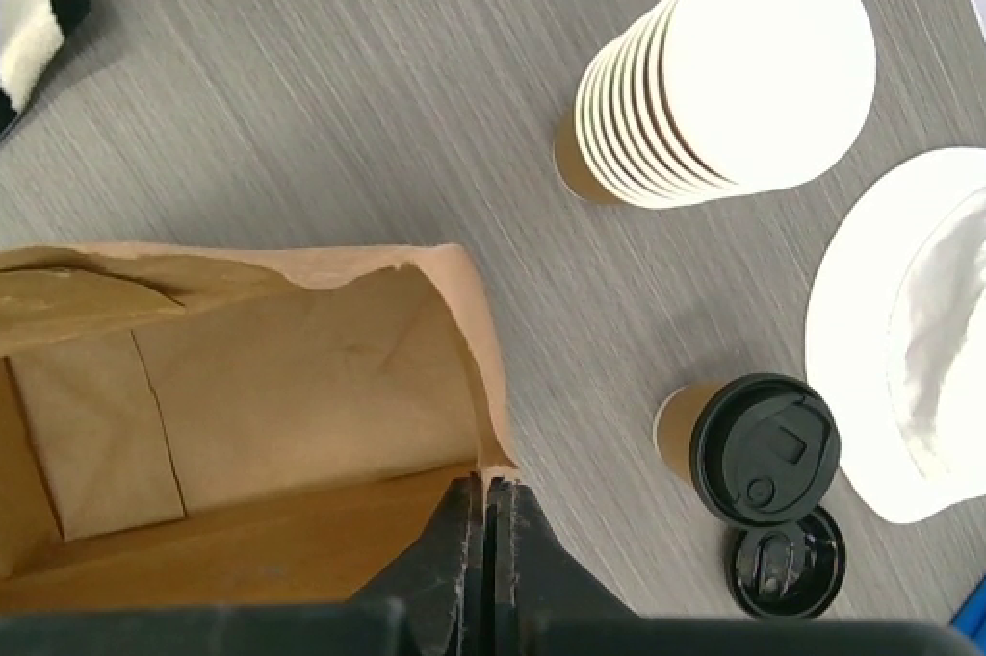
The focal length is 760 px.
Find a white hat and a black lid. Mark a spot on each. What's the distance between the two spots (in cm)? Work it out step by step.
White hat: pixel (965, 312), depth ≈ 43.2 cm
Black lid: pixel (782, 568), depth ≈ 52.9 cm
Difference across the image ≈ 18.3 cm
Depth difference = 52.9 - 43.2 = 9.7 cm
Total distance = √(difference across the image² + depth difference²) = √(18.3² + 9.7²) = 20.7 cm
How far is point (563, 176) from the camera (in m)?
0.453
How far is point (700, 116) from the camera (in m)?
0.278
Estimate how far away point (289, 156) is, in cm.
43.0
